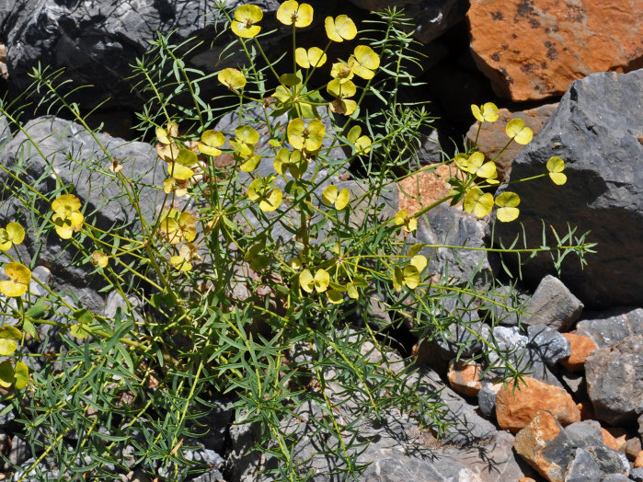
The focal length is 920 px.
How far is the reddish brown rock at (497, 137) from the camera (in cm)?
320.9
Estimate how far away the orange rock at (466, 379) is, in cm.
282.2
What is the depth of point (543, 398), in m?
2.762
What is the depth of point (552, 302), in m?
2.920
